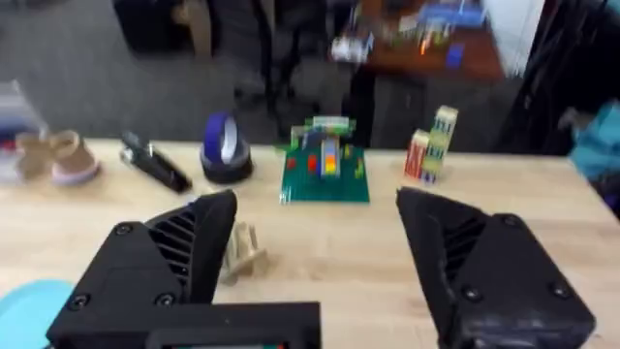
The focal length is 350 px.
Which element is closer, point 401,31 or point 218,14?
point 401,31

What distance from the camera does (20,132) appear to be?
71.1cm

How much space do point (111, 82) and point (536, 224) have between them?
120.12 inches

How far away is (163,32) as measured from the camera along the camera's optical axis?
3.03 m

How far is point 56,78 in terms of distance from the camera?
2.84m

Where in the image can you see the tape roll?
(225, 147)

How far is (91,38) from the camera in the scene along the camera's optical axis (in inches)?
137.82

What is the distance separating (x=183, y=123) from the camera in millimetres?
2352

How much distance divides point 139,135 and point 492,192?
7.122ft

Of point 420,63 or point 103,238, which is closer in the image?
point 103,238

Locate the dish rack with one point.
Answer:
[242,254]

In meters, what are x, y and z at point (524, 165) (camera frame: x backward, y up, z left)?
(-0.710, 0.008, -0.422)

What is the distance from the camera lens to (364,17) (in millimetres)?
1431

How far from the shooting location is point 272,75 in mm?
2007

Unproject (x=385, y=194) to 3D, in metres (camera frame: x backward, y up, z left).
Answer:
(-0.644, -0.045, -0.129)

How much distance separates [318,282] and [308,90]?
83.75 inches

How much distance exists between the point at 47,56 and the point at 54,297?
3.54 metres

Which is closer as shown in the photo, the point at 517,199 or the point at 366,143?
the point at 517,199

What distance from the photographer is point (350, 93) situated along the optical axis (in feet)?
5.15
